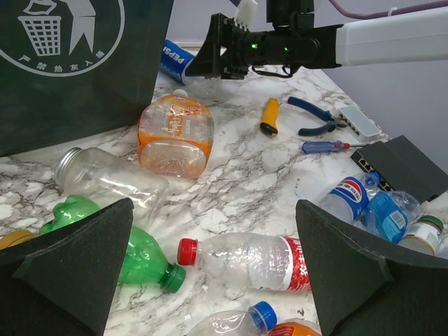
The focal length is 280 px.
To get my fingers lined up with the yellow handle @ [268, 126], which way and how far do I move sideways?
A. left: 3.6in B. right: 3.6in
B.

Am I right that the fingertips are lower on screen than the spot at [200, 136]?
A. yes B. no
A.

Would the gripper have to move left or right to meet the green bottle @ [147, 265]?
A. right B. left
B.

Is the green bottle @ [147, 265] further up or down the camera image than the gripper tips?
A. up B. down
B.

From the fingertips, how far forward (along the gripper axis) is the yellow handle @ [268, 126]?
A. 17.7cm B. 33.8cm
B.

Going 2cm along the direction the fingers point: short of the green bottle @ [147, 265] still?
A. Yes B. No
A.

